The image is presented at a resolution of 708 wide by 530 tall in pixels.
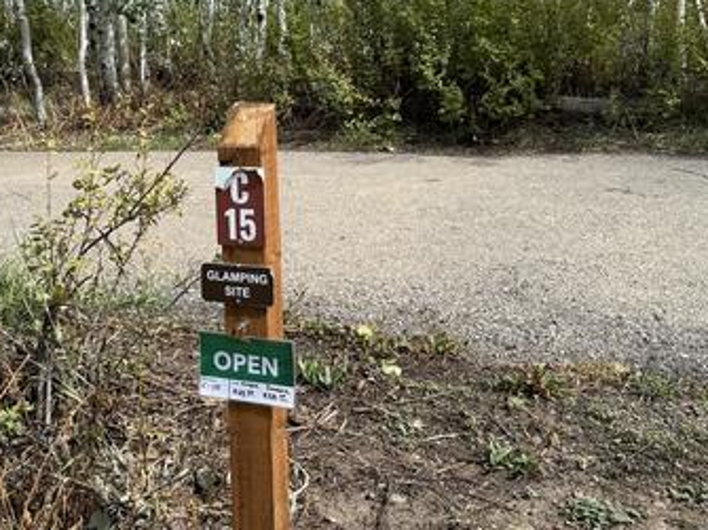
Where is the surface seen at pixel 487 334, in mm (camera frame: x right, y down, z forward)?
(520, 267, 3862)

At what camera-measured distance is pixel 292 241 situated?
5259 millimetres

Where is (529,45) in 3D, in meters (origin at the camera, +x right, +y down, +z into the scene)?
(1.58, -1.98, 8.62)

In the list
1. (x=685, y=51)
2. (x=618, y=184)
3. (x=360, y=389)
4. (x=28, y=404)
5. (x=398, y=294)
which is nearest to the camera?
(x=28, y=404)

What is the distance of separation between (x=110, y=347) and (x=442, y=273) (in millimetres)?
2097

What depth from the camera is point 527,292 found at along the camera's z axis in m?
4.35

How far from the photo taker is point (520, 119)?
878 cm

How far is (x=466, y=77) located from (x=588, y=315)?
16.3ft

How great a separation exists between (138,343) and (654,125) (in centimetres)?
663

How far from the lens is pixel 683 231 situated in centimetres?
536

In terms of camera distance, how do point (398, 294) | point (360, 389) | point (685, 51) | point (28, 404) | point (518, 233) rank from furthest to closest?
point (685, 51) > point (518, 233) > point (398, 294) > point (360, 389) > point (28, 404)

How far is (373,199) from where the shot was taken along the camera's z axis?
6404 millimetres

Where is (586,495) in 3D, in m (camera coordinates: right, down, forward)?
(0.64, 0.63, 2.79)

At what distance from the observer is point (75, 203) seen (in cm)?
249

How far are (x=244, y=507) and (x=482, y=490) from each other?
845 mm

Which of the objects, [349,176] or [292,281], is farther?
[349,176]

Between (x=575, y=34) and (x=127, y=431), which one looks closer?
(x=127, y=431)

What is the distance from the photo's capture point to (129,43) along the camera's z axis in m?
12.6

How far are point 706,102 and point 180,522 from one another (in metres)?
7.28

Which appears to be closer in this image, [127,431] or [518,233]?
[127,431]

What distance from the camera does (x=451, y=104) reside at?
27.7 ft

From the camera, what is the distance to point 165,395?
3.15 metres

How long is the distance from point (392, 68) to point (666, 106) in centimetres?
245
